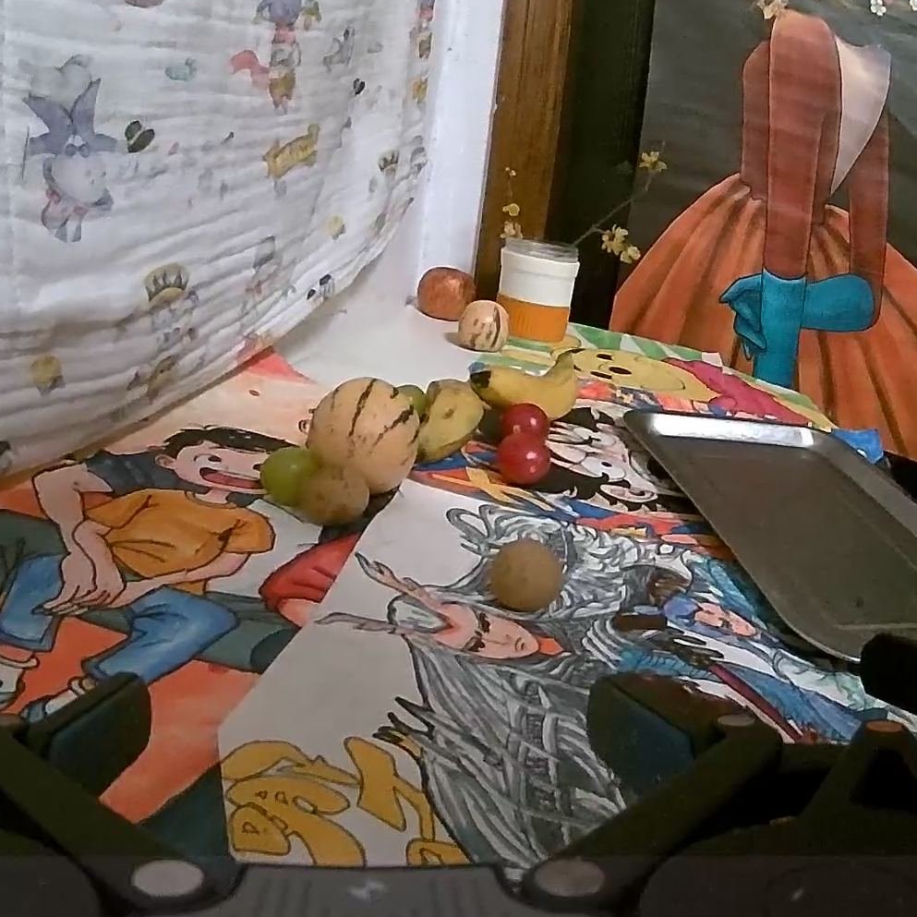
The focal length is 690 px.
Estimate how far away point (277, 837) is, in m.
0.14
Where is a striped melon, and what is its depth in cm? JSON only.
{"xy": [364, 426], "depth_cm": 30.6}
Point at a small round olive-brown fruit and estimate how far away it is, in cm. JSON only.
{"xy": [524, 572], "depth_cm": 25.1}
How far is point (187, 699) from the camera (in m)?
0.19
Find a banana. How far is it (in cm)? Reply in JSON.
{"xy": [452, 417], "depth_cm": 37.6}
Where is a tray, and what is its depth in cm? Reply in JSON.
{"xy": [841, 550], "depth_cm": 33.5}
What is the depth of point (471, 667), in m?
0.22
